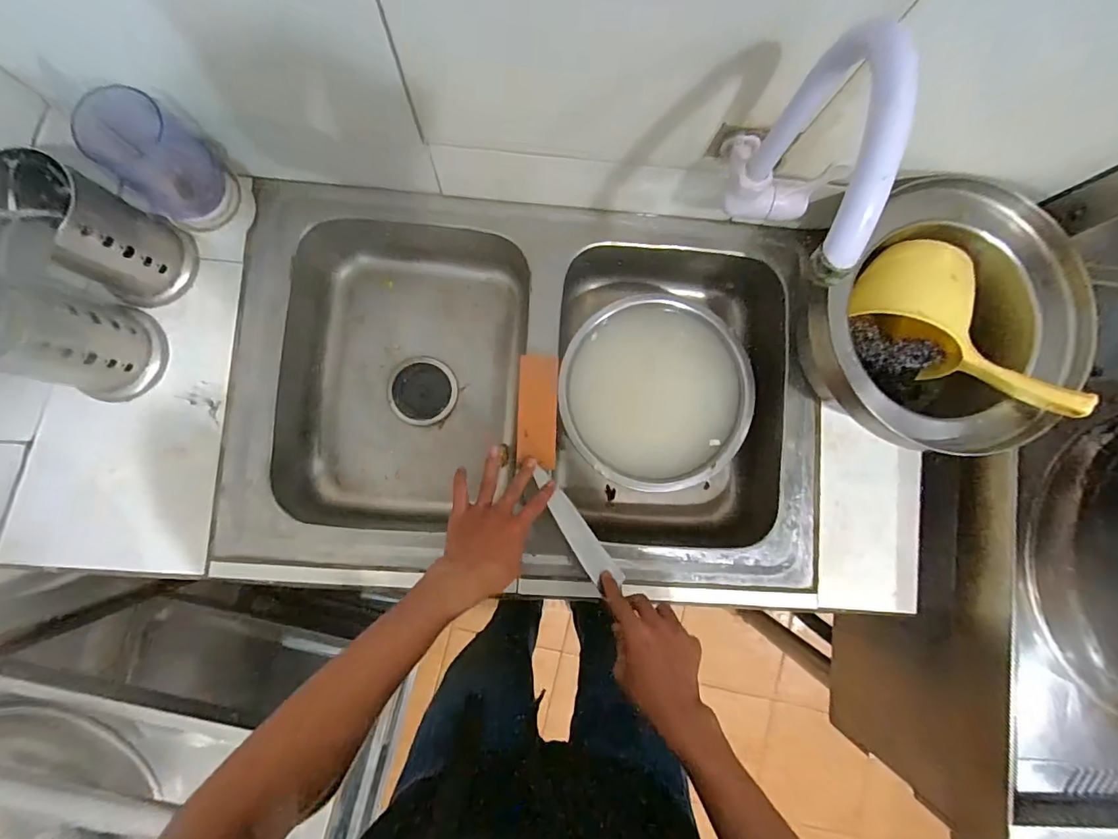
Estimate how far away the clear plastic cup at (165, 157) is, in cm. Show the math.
Edge pixels: (80, 97), (231, 219)
Actual size ~ 21.6 cm
Apparent size = sqrt((231 - 80)**2 + (219 - 97)**2) = 194 px
Focal length ~ 500 px
Depth = focal length * actual size / apparent size = 500 * 21.6 / 194 = 55.7 cm
